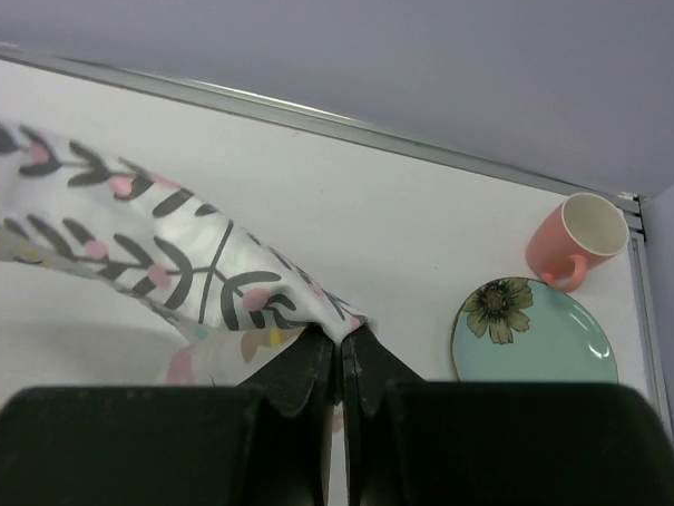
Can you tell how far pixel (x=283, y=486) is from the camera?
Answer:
1.9 in
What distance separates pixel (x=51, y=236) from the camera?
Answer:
5.7 in
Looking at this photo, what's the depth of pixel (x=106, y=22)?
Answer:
22.1 in
